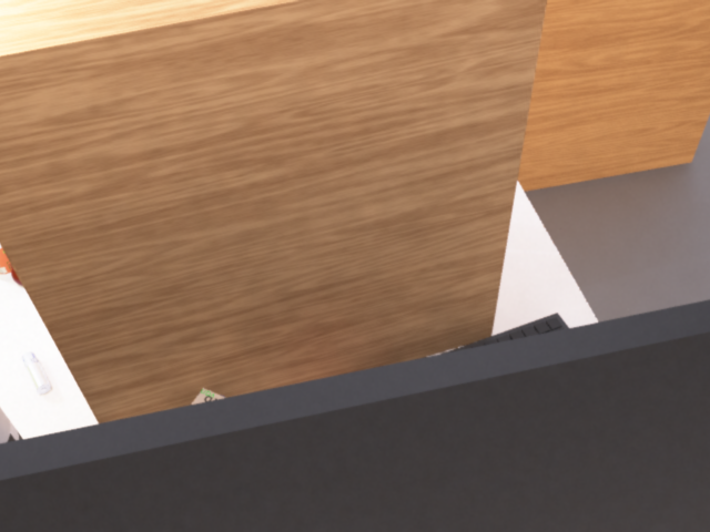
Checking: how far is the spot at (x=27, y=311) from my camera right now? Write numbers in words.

One hundred seven centimetres

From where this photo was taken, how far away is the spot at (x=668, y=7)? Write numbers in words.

Two hundred six centimetres

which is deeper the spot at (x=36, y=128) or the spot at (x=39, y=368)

The spot at (x=39, y=368)

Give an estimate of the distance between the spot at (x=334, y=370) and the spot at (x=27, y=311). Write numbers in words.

Forty-seven centimetres

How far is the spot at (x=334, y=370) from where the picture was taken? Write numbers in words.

Ninety-five centimetres

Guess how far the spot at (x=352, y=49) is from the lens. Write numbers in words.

Sixty-three centimetres

